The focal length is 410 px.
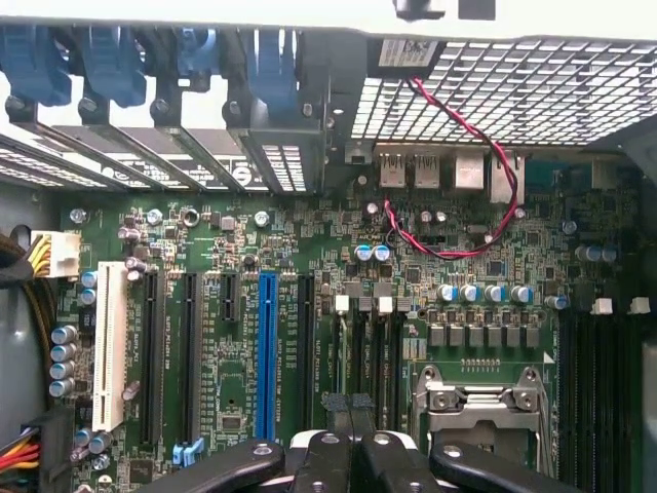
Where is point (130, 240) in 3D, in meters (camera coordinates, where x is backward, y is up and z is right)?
(-0.218, 0.006, -0.106)

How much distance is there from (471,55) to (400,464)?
0.105 metres

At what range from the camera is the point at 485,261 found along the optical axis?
8.87 inches

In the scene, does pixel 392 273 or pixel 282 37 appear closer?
pixel 282 37

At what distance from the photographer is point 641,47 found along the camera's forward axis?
10.5 cm

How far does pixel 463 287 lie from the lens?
0.725ft

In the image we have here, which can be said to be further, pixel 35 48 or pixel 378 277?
pixel 378 277

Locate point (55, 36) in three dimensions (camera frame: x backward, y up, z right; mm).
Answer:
(-104, 56, -71)

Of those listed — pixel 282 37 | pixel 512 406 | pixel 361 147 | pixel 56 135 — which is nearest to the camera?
pixel 282 37

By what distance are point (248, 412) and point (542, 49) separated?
0.207m

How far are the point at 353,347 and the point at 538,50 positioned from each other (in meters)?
0.161

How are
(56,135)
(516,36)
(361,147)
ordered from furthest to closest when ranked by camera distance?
(361,147)
(56,135)
(516,36)

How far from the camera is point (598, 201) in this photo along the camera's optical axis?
22.9cm

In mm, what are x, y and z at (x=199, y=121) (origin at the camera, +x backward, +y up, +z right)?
(-118, 38, -38)

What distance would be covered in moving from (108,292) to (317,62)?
0.163 meters

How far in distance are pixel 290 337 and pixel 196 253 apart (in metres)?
0.069

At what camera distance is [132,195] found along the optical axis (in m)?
0.223

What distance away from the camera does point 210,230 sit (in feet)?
0.732

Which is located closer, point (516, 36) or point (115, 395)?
point (516, 36)

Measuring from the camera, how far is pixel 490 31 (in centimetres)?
7.5

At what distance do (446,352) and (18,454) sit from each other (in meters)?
0.215

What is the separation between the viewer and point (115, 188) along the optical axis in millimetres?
214

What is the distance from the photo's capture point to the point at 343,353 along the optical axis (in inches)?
7.79
